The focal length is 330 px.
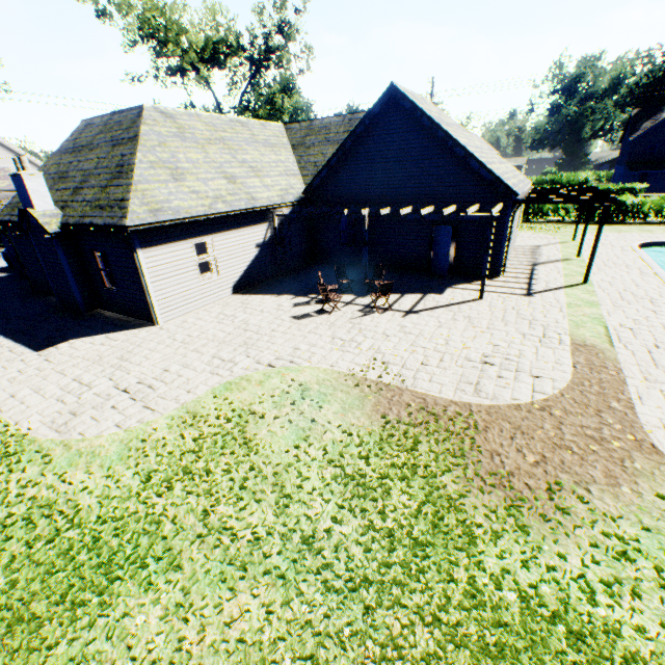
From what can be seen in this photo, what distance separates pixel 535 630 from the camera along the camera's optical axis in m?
3.55

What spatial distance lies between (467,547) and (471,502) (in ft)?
2.36

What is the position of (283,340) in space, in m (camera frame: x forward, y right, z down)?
(10.30, -1.53, 0.24)

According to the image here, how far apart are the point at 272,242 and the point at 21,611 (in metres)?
14.6

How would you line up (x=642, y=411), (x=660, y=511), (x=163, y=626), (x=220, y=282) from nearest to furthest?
(x=163, y=626), (x=660, y=511), (x=642, y=411), (x=220, y=282)

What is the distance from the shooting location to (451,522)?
4.71 metres

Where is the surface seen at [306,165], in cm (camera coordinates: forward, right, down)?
(1939, -155, -973)

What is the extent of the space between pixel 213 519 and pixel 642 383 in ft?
29.9

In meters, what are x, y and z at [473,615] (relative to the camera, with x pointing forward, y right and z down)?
(3.67, 1.55, 3.12)

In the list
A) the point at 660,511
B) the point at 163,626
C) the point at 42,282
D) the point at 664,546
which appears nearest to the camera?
the point at 163,626

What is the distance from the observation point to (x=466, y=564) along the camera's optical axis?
412 centimetres

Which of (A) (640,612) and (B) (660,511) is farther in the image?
(B) (660,511)

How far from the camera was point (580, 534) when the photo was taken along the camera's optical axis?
446 centimetres

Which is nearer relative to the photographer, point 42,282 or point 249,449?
point 249,449

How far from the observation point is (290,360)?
916 cm

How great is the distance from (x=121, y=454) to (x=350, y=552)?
4648 mm

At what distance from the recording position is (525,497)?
501 centimetres

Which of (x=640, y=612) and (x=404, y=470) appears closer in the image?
(x=640, y=612)

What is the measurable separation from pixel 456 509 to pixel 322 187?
16412 mm

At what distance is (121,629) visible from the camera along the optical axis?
12.3ft

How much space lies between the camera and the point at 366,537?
15.0 ft

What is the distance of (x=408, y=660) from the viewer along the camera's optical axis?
3.40 m

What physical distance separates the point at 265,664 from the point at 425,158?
16330 millimetres
